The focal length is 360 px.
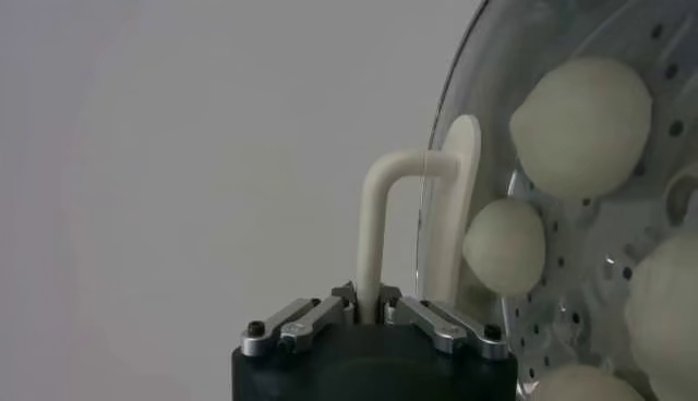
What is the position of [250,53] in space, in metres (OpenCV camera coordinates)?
(-0.130, -0.201, 0.472)

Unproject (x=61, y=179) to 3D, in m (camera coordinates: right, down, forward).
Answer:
(-0.387, -0.037, 0.480)

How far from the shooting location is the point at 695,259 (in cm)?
15.4

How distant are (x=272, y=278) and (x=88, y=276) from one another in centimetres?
25.5

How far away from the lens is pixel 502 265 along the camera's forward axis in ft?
0.873

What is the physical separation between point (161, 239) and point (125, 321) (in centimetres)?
13.5

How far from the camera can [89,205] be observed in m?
0.487

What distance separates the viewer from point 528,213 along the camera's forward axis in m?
0.278

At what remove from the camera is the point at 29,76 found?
0.456 metres

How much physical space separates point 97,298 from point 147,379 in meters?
0.142

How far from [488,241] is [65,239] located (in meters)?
0.543

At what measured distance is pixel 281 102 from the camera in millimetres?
484

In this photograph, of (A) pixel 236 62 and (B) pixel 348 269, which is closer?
(A) pixel 236 62

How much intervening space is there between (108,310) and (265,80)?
39.3cm

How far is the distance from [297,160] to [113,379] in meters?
0.423

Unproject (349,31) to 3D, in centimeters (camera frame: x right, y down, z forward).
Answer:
(0.0, -23.3, 47.5)

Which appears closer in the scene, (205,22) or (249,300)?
(205,22)

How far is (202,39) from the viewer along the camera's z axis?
0.466m

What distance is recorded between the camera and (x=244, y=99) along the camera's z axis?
480 millimetres

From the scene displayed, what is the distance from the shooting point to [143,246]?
500mm
